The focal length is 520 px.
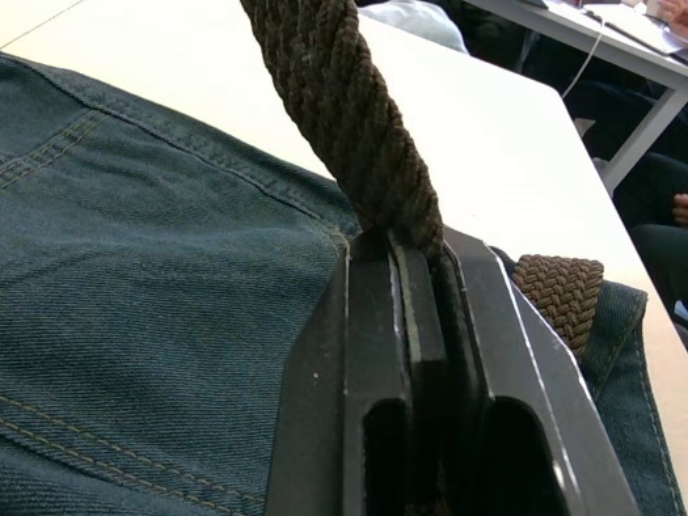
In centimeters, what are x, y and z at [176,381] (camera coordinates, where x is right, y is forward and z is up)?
(-5.1, 16.0, -3.7)

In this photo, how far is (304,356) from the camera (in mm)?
64

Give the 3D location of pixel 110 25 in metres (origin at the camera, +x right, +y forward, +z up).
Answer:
(-0.153, 0.339, 0.153)

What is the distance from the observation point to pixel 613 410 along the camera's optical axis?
0.20 metres

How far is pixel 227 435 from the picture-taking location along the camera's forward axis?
0.507 feet

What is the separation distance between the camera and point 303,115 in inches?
3.08

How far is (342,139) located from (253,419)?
0.368ft

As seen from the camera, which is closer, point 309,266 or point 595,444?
point 595,444

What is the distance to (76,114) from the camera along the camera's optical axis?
0.818 ft

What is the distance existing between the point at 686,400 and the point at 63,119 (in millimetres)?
327

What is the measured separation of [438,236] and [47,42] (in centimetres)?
31.9

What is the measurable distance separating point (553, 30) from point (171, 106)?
1037mm

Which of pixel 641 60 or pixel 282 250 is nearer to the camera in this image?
pixel 282 250

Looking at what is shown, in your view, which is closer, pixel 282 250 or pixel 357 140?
pixel 357 140

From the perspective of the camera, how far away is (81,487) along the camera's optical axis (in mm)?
130

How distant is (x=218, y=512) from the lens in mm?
137

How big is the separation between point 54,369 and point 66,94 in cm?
16.3

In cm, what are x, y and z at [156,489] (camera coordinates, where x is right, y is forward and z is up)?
(-4.8, 13.7, -6.0)

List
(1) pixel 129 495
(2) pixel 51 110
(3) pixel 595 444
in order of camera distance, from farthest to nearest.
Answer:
(2) pixel 51 110, (1) pixel 129 495, (3) pixel 595 444

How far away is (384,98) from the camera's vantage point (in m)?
0.07

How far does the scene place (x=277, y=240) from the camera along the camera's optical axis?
8.56 inches

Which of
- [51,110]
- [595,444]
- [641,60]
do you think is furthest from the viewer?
[641,60]

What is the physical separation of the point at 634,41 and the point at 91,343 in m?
1.30
